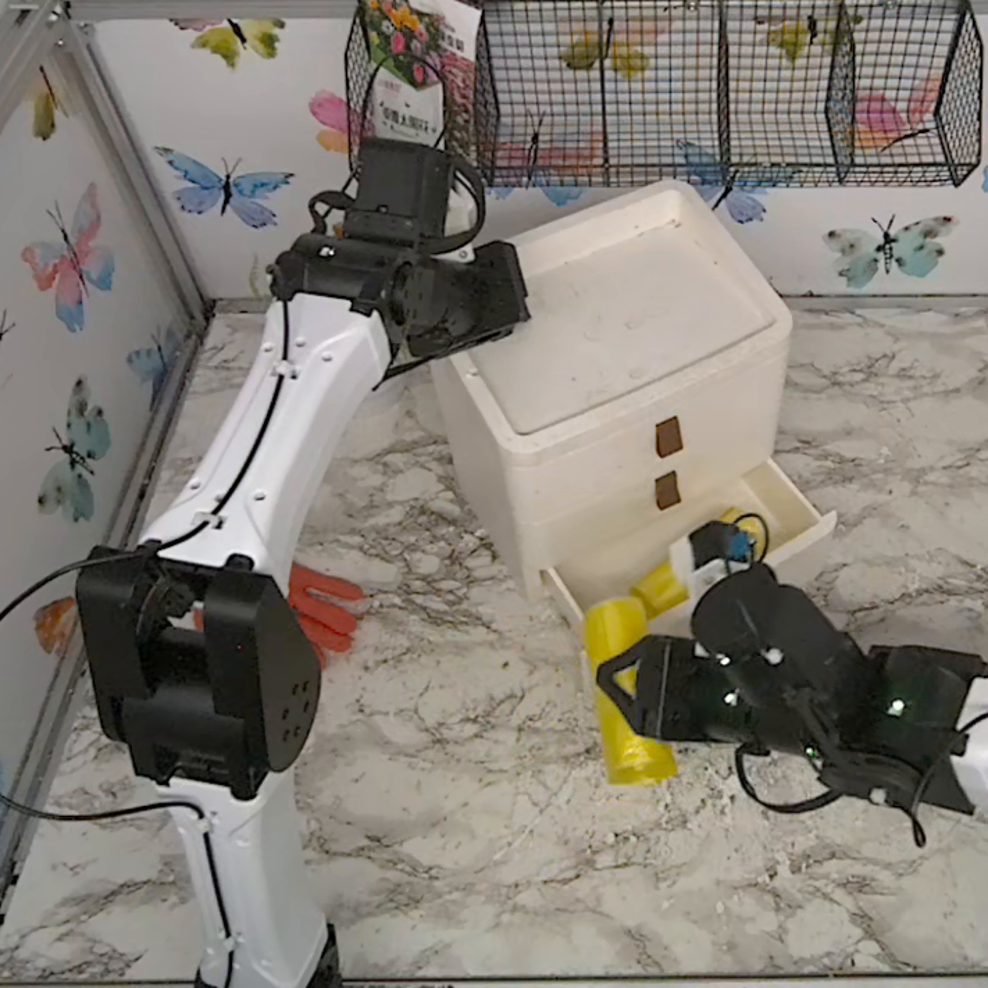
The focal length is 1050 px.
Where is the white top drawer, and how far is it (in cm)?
(666, 431), 85.4 cm
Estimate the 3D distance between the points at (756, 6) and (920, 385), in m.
0.447
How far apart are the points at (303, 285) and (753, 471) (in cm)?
50.4
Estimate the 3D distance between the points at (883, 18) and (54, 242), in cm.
81.3
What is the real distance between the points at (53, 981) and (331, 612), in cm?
34.2
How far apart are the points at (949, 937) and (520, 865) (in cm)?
33.8
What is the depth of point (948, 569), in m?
1.010
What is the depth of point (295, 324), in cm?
59.3
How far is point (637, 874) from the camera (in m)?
0.835
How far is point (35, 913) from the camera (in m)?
0.819
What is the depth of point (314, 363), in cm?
57.6
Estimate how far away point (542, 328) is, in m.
0.894
